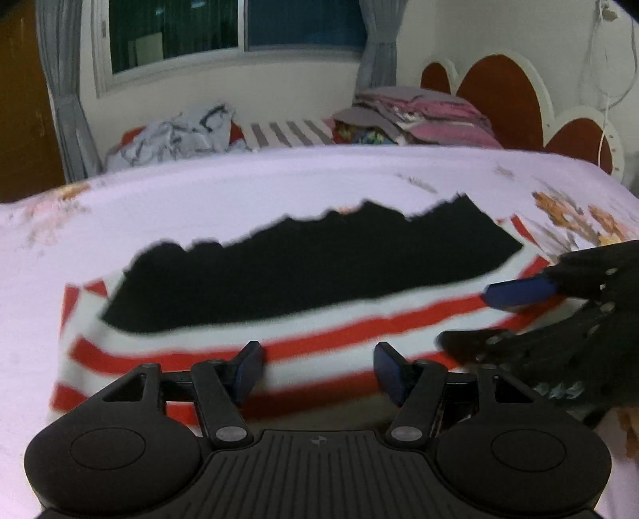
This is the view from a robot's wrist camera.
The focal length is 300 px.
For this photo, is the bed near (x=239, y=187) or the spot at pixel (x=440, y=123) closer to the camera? bed near (x=239, y=187)
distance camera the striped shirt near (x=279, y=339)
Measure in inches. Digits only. 7.1
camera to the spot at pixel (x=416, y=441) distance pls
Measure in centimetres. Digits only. 5.9
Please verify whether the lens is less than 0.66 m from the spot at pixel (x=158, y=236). Yes
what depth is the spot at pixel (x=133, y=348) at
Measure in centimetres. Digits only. 16.5
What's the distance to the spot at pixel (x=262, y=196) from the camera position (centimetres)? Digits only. 33.3
